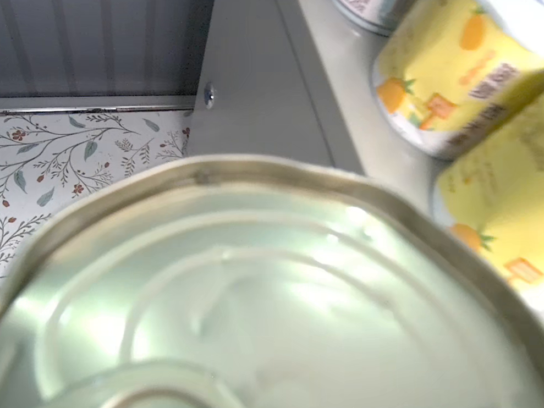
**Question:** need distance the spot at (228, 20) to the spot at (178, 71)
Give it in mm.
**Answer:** roughly 295 millimeters

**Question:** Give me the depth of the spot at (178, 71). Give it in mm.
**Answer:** roughly 603 millimeters

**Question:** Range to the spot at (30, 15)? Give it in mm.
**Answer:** roughly 457 millimeters

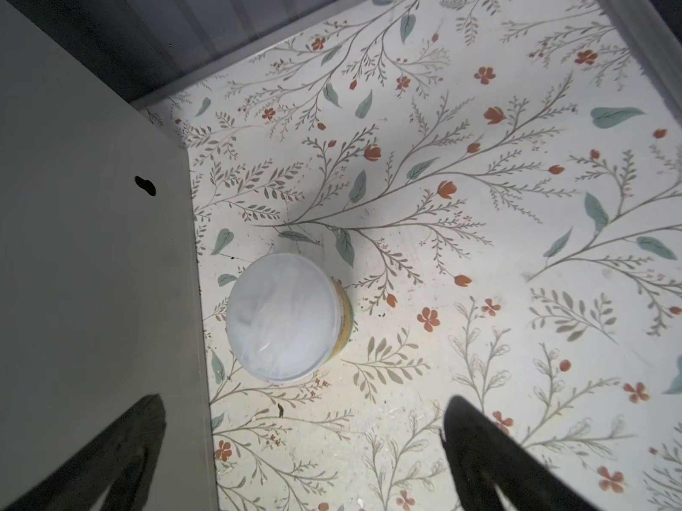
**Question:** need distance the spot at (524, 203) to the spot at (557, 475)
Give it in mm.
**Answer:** roughly 180 millimeters

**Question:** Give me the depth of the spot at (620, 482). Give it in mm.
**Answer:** roughly 210 millimeters

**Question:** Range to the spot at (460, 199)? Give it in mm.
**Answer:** roughly 260 millimeters

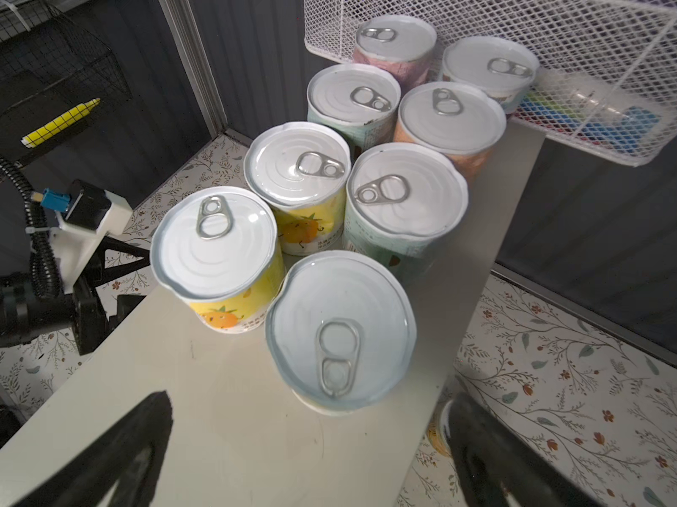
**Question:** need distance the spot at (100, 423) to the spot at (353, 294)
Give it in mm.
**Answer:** roughly 179 millimeters

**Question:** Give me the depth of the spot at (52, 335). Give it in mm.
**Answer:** roughly 521 millimeters

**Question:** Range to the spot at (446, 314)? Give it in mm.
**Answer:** roughly 213 millimeters

